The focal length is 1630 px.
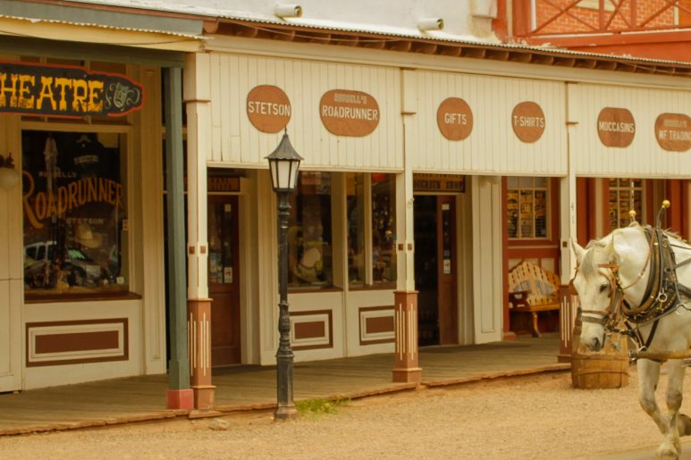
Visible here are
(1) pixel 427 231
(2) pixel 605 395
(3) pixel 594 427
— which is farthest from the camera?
(1) pixel 427 231

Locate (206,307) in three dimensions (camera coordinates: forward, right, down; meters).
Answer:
(16.22, -1.36, 0.77)

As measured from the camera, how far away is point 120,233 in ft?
64.4

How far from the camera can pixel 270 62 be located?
16.9 meters

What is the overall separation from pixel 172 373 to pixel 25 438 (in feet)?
6.09

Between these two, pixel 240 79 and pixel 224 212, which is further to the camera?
pixel 224 212

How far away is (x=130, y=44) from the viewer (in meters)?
15.5

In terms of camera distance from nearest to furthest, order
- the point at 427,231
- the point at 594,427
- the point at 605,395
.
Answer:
the point at 594,427
the point at 605,395
the point at 427,231

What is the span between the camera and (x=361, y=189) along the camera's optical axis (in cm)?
2271

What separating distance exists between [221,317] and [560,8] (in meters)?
7.21

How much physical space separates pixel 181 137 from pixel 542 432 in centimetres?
467

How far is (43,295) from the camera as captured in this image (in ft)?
62.0

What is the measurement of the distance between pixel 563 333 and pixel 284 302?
6.05 meters

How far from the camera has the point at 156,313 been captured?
19.9 m

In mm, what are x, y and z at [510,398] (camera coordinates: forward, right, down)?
(18007, 1832, 1872)

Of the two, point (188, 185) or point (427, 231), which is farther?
point (427, 231)

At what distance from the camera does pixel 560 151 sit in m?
20.2

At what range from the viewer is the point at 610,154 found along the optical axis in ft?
68.4

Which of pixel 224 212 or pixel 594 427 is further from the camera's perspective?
pixel 224 212

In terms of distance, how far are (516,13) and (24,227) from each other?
28.2 ft

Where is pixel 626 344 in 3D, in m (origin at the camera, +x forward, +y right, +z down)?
(19.08, 3.31, 1.35)

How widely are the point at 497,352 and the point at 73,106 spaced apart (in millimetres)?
8943

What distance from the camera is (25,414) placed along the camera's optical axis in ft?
53.6
